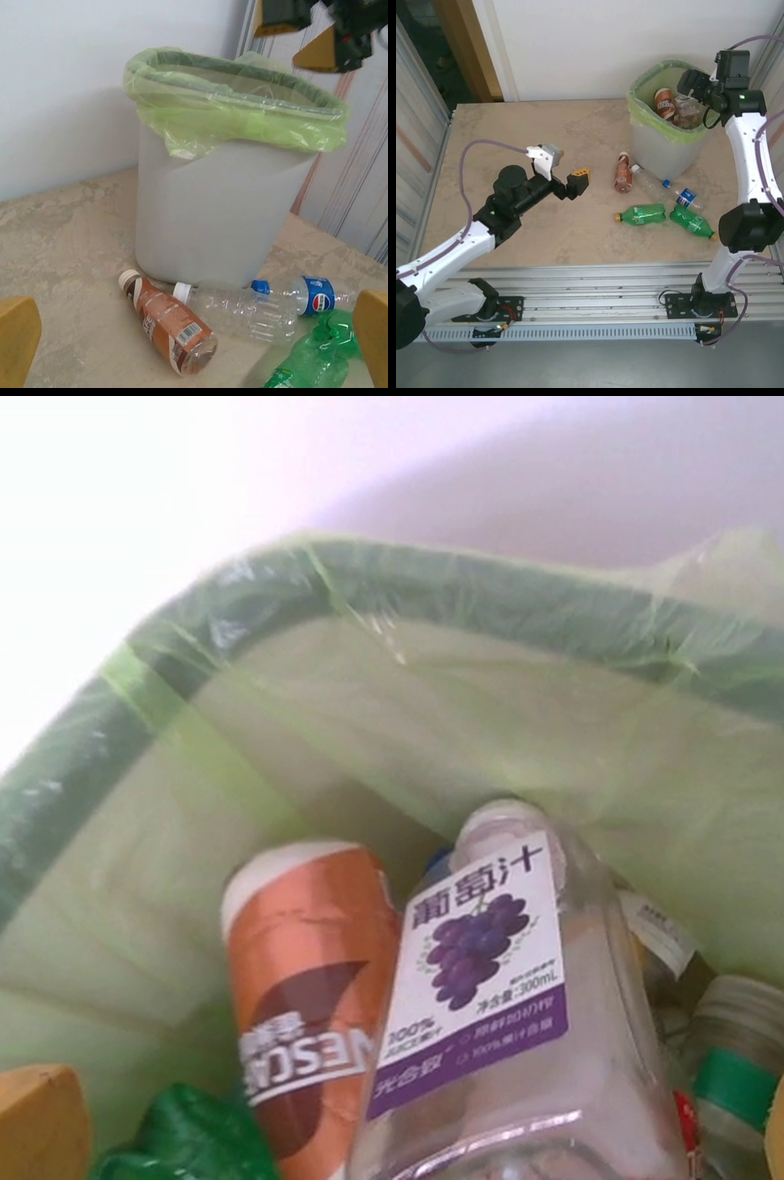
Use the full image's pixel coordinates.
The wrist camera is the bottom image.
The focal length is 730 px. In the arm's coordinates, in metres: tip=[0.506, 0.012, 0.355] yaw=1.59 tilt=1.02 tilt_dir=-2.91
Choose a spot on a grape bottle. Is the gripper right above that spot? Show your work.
Grape bottle: at (482, 1030)
Going straight down, the gripper lands at: (522, 1152)
Error right in the picture ~ -0.010 m
Error up in the picture ~ 0.027 m
Picture right, in the arm's axes = (cos(yaw), sin(yaw)) = (cos(1.59), sin(1.59)) = (-0.019, 1.000)
Picture up, in the arm's axes = (-sin(yaw), cos(yaw)) = (-1.000, -0.019)
Move = error right * picture right + error up * picture up = -0.010 * (-0.019, 1.000) + 0.027 * (-1.000, -0.019) = (-0.027, -0.011) m
New position = tip + move = (0.506, 0.012) + (-0.027, -0.011) = (0.479, 0.001) m
Length of the move = sqrt((-0.027)**2 + (-0.011)**2) = 0.029 m
Lined up (within 0.02 m)? 0.029 >= 0.02, so no
